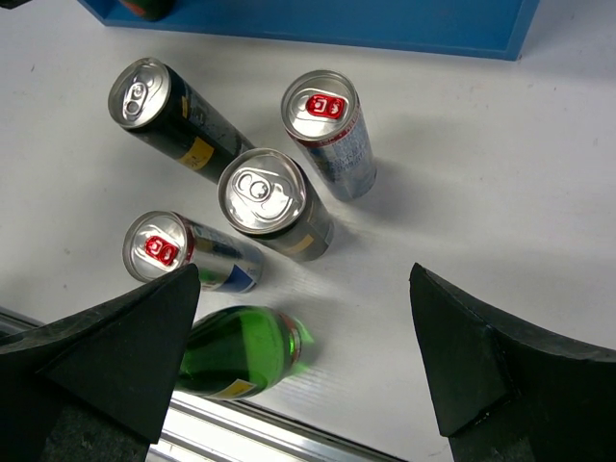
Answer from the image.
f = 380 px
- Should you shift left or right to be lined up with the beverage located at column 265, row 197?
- Left.
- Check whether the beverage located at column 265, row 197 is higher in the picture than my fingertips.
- Yes.
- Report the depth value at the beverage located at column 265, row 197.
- 0.223 metres.
